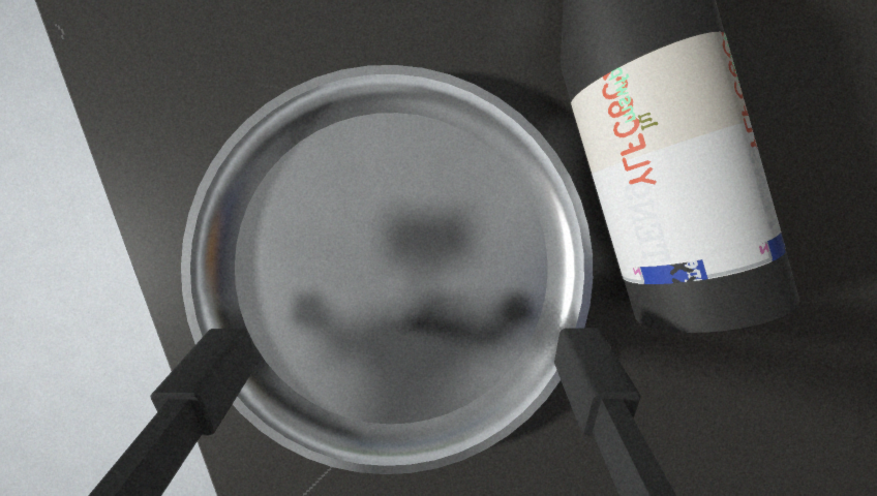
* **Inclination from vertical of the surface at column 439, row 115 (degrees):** 69
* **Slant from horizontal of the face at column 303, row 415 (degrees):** 29
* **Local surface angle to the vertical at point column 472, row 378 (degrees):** 90
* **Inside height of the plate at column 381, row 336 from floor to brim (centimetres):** 1.0
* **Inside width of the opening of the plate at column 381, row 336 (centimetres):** 13.4
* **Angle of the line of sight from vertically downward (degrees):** 2
